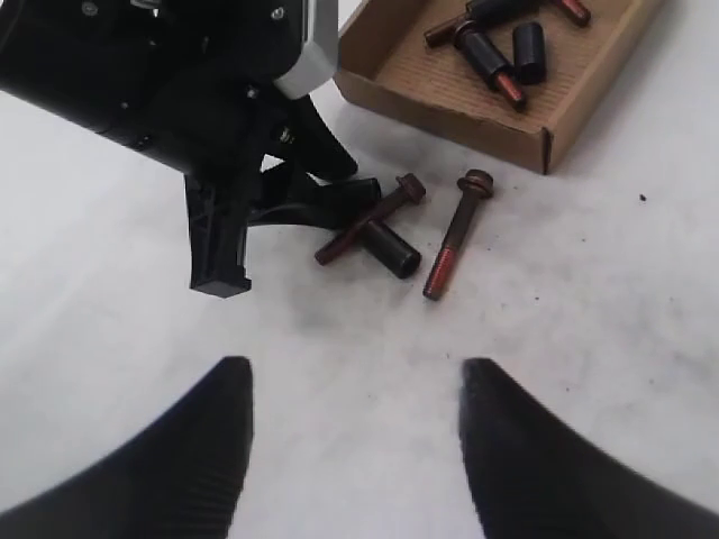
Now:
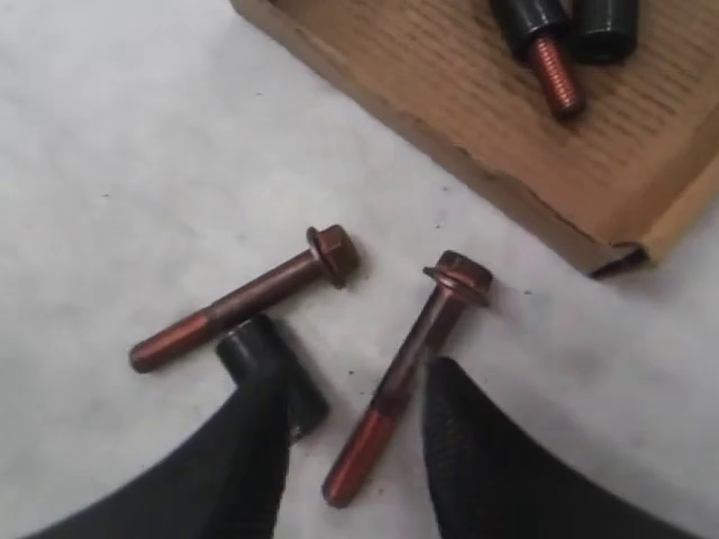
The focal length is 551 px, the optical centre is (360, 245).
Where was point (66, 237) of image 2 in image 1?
hidden
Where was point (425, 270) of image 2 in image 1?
[458, 182]
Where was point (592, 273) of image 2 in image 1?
[544, 171]
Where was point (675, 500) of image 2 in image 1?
[606, 262]
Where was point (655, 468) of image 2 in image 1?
[593, 250]
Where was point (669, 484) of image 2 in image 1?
[601, 256]
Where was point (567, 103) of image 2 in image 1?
[517, 99]
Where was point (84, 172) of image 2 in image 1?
hidden
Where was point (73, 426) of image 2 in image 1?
[285, 301]
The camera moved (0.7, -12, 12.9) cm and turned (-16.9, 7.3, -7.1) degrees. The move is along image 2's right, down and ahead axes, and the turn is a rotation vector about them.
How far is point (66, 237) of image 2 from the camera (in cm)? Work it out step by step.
In image 1: hidden, so can't triangulate
Estimated depth: about 18.2 cm
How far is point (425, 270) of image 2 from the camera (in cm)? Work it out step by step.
In image 1: (458, 182)
Lens distortion: small
Without the rotation = (458, 182) rotated by (16.9, -7.3, 7.1) degrees = (409, 19)
Disparity in y = 19 - 270 = -251 px
Pixels from centre = 19 - 245 = -226 px
Depth = (focal length * move down - pixels from centre * move ahead) / disparity = (551 * (-12) - (-226) * 12.9) / (-251) = (-6612 - (-2915.4)) / (-251) = -3696.6 / (-251) = 14.7 cm
